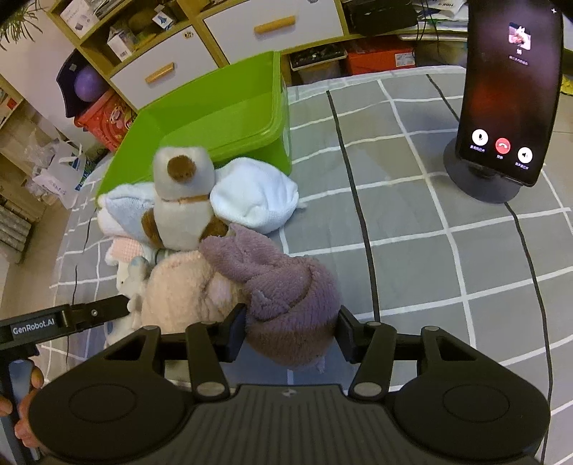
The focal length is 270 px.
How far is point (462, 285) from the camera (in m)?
0.17
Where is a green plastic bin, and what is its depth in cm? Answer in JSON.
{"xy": [231, 112], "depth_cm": 36.8}
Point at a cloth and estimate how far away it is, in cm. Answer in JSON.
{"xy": [251, 194], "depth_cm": 19.2}
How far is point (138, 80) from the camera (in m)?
0.68
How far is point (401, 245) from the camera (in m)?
0.20
